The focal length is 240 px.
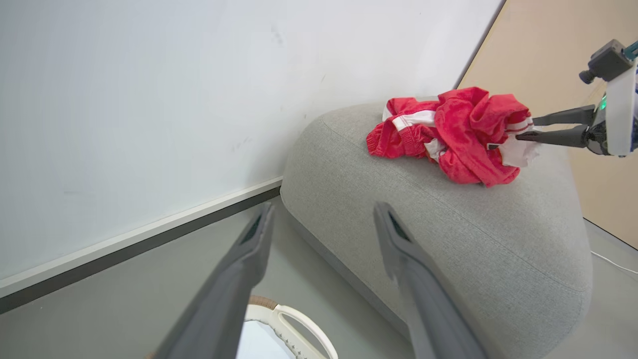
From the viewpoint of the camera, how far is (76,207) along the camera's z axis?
0.369 meters

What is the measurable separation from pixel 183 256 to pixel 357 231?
1.273 ft

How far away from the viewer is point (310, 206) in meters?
0.518

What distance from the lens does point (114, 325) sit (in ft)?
1.309

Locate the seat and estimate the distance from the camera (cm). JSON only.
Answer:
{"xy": [448, 239], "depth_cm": 35.8}

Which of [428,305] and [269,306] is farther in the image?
[269,306]

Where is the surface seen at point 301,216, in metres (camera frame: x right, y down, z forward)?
(-0.039, 0.058, 0.549)

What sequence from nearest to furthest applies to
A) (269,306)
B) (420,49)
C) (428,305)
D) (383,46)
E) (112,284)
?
(428,305) → (269,306) → (112,284) → (383,46) → (420,49)

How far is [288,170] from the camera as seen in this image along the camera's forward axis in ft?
1.802

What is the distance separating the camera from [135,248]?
1.608 feet

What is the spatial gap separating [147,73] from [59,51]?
9.6 centimetres

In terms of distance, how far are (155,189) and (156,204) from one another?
0.036 meters

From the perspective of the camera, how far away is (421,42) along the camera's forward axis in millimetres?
847

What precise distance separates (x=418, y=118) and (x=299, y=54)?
30.2cm

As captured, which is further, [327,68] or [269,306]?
[327,68]

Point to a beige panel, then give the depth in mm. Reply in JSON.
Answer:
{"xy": [563, 30], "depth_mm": 996}

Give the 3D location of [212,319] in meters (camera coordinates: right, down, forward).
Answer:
(-0.027, 0.032, 0.060)

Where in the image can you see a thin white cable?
(613, 261)

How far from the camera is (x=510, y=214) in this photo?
1.169 ft

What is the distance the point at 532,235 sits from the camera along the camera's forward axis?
13.33 inches
